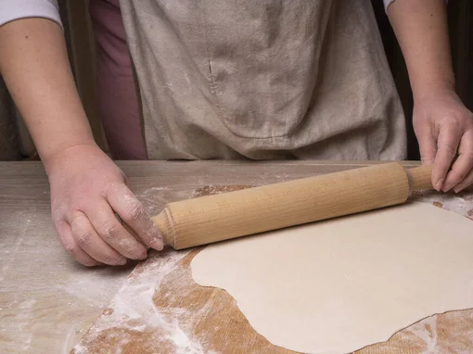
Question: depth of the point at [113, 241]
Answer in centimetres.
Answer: About 100.4cm

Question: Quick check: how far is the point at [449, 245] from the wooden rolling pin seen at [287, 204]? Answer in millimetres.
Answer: About 214mm

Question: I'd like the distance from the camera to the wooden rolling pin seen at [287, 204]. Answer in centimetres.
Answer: About 108.7cm

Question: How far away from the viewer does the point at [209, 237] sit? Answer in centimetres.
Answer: About 106.1cm

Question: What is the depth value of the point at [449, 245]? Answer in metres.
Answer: About 1.049m

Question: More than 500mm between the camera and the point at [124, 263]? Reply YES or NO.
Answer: YES

